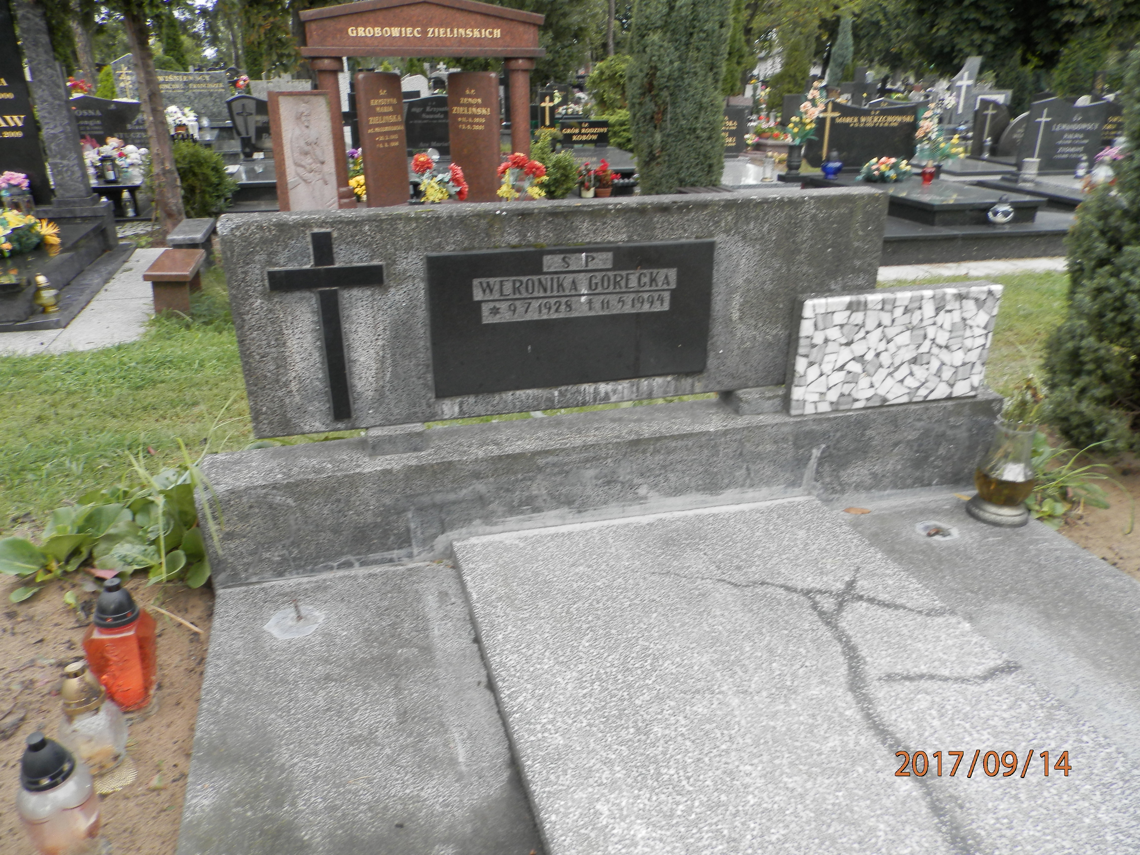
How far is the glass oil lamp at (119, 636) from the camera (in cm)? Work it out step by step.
Endpoints: (117, 578), (122, 709)
Real span ≈ 24.2 cm
Span in the image = √((122 − 117)² + (709 − 578)²) = 131 px
Focal length ≈ 820 px
Depth = focal length × real span ÷ span in the image = 820 × 24.2 ÷ 131 = 151.5 cm
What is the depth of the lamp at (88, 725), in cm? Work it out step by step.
Endpoints: (64, 671), (125, 755)
Real span ≈ 17.6 cm
Span in the image = √((125 − 64)² + (755 − 671)²) = 104 px
Depth = focal length × real span ÷ span in the image = 820 × 17.6 ÷ 104 = 138.8 cm
